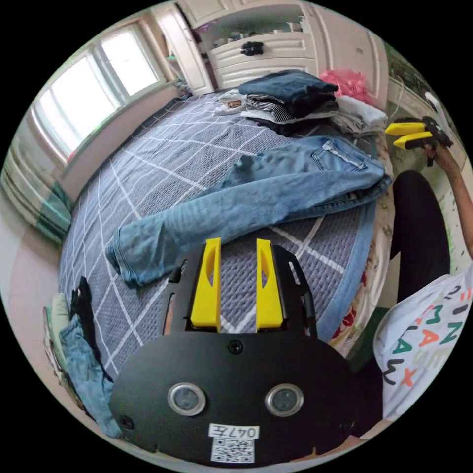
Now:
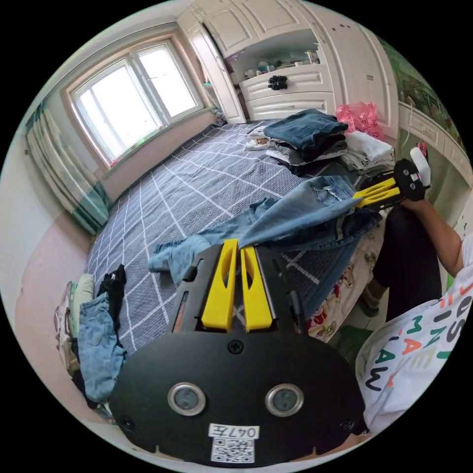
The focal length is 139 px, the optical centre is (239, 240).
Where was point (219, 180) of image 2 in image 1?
[185, 150]
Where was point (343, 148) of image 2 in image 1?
[334, 109]
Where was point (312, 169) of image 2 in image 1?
[301, 129]
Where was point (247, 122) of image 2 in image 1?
[215, 91]
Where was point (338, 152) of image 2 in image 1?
[329, 113]
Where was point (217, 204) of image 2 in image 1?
[184, 177]
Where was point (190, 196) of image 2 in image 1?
[150, 174]
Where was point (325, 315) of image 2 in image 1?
[355, 312]
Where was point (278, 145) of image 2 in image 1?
[258, 102]
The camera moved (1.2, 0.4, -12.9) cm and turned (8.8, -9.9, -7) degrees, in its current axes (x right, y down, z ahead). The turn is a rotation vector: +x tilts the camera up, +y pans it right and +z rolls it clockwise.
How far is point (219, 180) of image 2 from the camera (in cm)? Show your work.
Match in image 1: (185, 150)
Lens distortion: too large to triangulate
Depth by eye ≈ 68.3 cm
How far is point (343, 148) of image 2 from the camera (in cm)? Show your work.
Match in image 1: (334, 109)
Lens distortion: too large to triangulate
Depth by eye ≈ 42.4 cm
